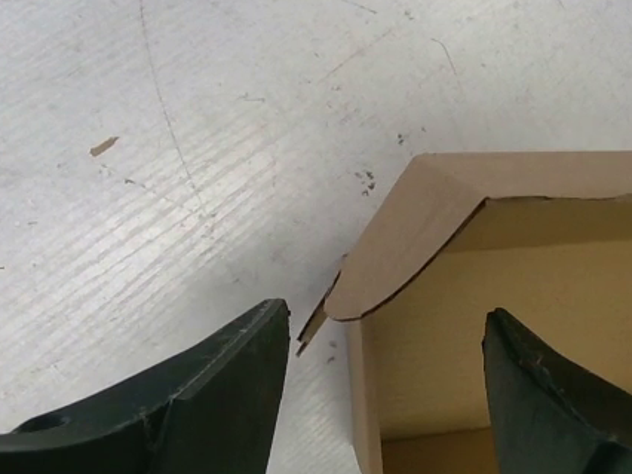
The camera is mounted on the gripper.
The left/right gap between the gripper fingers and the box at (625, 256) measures 4.7 in to the right.
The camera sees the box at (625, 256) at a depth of 11.9 in.
